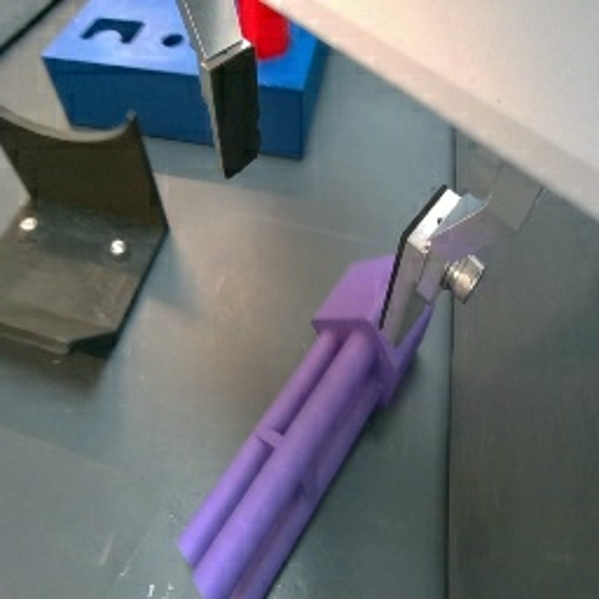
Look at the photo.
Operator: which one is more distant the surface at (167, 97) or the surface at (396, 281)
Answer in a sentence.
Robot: Seen from the camera, of the surface at (167, 97) and the surface at (396, 281) the further one is the surface at (167, 97).
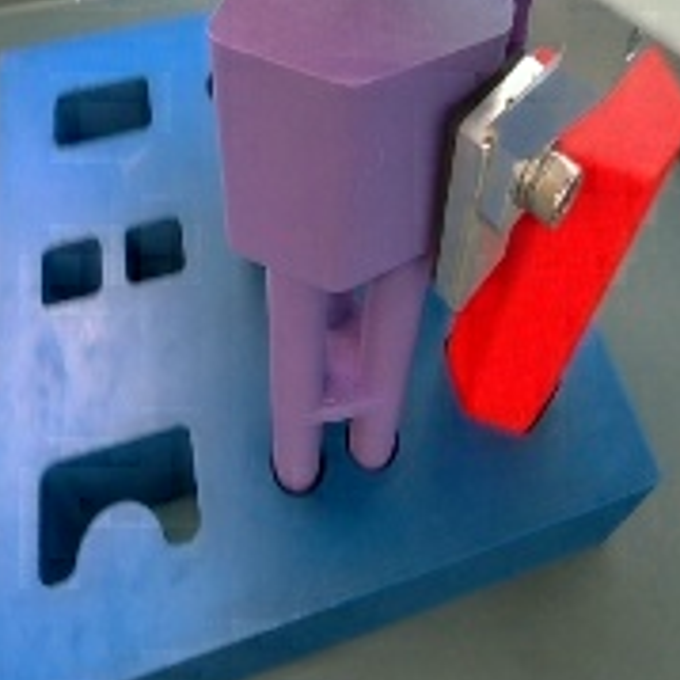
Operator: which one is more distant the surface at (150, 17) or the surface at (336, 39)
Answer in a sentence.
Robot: Seen from the camera, of the surface at (150, 17) and the surface at (336, 39) the further one is the surface at (150, 17).
